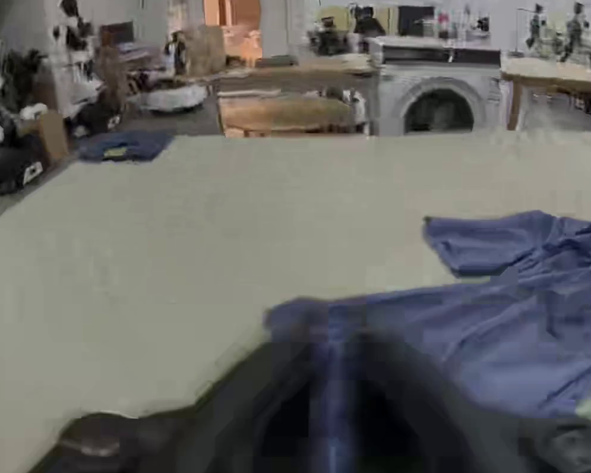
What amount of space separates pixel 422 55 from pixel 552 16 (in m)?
5.819

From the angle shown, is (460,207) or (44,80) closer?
(460,207)

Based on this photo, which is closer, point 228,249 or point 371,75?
point 228,249

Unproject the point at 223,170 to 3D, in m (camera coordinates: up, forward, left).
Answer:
(0.167, 0.859, 0.189)

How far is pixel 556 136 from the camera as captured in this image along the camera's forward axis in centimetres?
90.5

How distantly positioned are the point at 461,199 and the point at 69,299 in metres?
0.749

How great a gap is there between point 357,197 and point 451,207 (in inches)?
7.73

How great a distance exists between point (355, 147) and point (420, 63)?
0.654 metres

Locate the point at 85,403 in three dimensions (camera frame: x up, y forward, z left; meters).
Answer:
(-0.209, 0.328, 0.244)

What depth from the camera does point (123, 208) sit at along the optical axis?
2.280 feet

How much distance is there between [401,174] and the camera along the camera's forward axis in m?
0.776

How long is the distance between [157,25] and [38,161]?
4.021 metres

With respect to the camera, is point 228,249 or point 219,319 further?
point 228,249

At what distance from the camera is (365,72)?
1362 mm

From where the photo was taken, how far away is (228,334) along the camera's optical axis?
42.7 cm

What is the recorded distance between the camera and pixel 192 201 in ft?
2.367

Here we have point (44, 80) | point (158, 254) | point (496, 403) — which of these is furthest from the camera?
point (44, 80)

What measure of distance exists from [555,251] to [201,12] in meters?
6.744

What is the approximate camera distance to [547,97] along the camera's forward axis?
3.625 metres

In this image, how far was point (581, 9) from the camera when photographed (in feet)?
9.621

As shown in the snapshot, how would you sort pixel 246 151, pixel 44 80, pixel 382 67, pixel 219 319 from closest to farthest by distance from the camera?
1. pixel 219 319
2. pixel 246 151
3. pixel 382 67
4. pixel 44 80

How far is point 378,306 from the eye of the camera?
426 mm

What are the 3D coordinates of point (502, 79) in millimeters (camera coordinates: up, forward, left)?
(677, 1229, -951)
